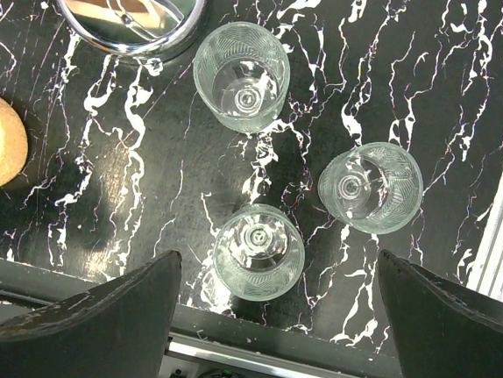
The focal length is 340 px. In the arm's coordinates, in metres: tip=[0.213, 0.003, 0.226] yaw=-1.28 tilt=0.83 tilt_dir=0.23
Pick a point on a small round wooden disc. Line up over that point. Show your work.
Small round wooden disc: at (12, 131)
Spot straight below the gripper: (270, 226)
Gap right in the image ~ -0.242 m
Gap up in the image ~ 0.092 m
Image right, in the arm's axes = (cos(yaw), sin(yaw)) = (cos(-1.28), sin(-1.28)) = (0.287, -0.958)
Image up, in the arm's axes = (-sin(yaw), cos(yaw)) = (0.958, 0.287)
Move = gap right * image right + gap up * image up = -0.242 * (0.287, -0.958) + 0.092 * (0.958, 0.287) = (0.019, 0.258) m
New position = tip + move = (0.213, 0.003) + (0.019, 0.258) = (0.232, 0.261) m
Distance to move = sqrt(0.019**2 + 0.258**2) = 0.259 m
Lined up before moving (within 0.02 m)? 0.259 >= 0.02, so no
